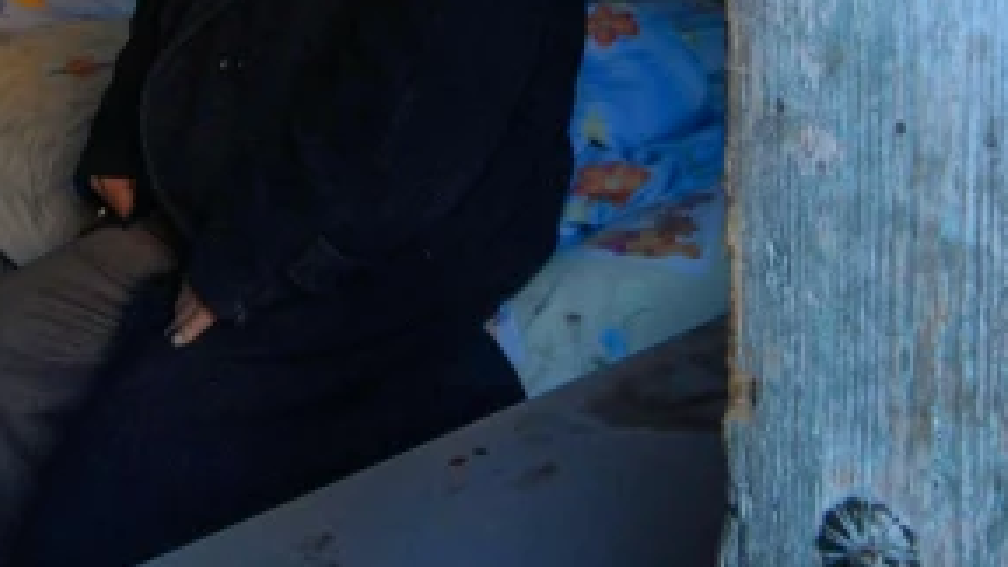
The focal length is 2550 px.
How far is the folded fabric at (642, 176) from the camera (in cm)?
341.6
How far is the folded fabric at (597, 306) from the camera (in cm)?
305.9
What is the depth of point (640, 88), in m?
3.66
